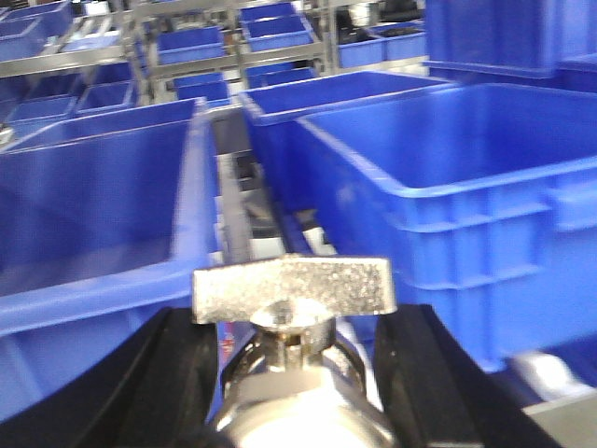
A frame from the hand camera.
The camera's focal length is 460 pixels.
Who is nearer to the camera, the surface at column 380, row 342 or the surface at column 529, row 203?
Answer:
the surface at column 380, row 342
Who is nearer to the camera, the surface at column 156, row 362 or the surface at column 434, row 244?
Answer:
the surface at column 156, row 362
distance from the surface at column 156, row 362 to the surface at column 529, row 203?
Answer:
approx. 30.9 centimeters
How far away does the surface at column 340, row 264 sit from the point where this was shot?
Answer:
approx. 10.1 centimeters
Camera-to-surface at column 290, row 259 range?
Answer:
approx. 10.1 centimeters
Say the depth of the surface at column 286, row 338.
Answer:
approx. 9.4 centimeters
